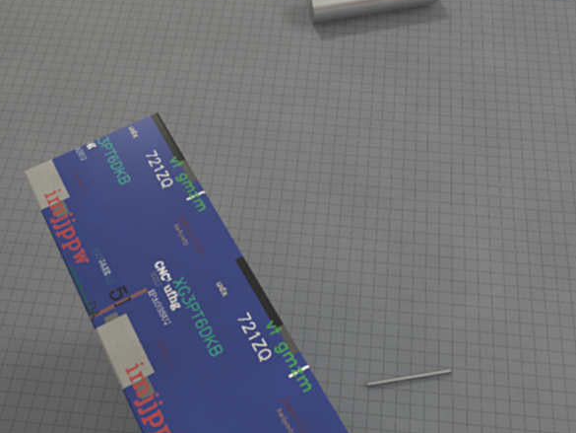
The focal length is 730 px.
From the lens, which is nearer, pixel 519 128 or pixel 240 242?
pixel 240 242

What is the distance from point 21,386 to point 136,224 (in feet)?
0.837

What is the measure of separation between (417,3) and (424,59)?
0.182 feet

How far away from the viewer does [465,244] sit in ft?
1.739

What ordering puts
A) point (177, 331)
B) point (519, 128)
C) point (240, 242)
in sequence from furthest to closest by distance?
point (519, 128), point (240, 242), point (177, 331)

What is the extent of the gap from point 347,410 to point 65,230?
0.255 m

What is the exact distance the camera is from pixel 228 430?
0.803 ft

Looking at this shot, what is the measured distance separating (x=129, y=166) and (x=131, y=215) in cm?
2.4

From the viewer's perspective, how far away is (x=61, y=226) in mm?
285

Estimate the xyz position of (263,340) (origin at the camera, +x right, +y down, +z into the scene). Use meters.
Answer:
(-0.009, 0.044, 0.260)

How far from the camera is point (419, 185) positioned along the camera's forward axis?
55.5 centimetres

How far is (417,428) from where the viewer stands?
46.5 cm

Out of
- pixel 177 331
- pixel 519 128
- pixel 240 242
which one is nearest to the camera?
pixel 177 331

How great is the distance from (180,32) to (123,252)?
0.400m

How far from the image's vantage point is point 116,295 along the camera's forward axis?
0.270 meters

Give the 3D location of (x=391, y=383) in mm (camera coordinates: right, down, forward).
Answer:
(68, 109, 478)

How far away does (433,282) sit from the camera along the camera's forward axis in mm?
515

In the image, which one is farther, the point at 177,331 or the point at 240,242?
the point at 240,242

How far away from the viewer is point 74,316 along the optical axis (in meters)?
0.507

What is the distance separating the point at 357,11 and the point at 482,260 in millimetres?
246

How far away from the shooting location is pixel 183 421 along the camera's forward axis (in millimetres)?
247

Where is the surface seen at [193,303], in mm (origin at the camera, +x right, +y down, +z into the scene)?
(-35, 32, 268)
